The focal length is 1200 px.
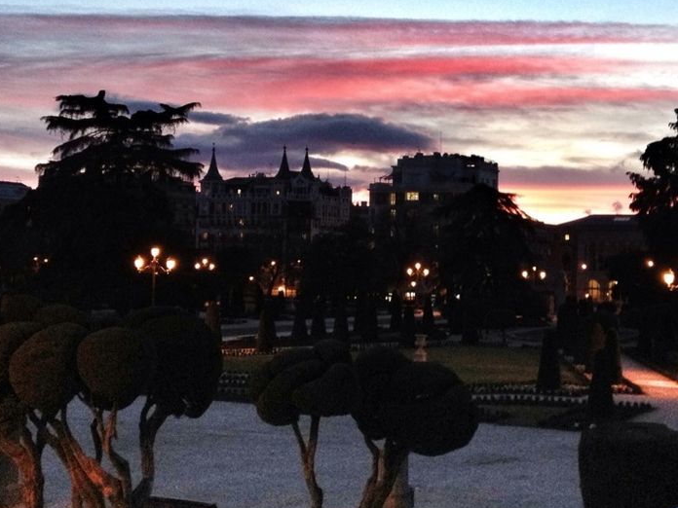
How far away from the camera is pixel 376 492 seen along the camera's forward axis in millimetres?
13025

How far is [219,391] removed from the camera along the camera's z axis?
30188 mm

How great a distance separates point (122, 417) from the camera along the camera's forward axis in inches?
1005

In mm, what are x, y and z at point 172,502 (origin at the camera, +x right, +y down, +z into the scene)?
(-1976, 2967, 14606)

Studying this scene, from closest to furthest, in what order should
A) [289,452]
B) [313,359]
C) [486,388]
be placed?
[313,359]
[289,452]
[486,388]

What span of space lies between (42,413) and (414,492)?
4992 mm

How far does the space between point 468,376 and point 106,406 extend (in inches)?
982

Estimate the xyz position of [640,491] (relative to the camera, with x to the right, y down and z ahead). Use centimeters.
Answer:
(253, 199, 1004)

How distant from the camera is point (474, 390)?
31.9 metres

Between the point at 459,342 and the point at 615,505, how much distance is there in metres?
45.9

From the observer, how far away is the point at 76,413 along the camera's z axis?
26407mm

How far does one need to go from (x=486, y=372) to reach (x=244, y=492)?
22.9 m

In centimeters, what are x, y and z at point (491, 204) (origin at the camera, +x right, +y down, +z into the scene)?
(816, -263, 6375)

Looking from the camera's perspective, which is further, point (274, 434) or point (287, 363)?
point (274, 434)

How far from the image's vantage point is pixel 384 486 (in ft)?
42.7

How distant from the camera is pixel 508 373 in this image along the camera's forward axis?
38.6 m

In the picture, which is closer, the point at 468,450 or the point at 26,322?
the point at 26,322

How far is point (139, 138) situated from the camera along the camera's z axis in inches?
2399

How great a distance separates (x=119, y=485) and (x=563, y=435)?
11.9 m

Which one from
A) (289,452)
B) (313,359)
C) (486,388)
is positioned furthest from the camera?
(486,388)

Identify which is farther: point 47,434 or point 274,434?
point 274,434

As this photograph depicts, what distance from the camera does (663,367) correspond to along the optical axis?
131ft

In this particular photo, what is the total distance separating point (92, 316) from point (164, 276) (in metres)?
48.1
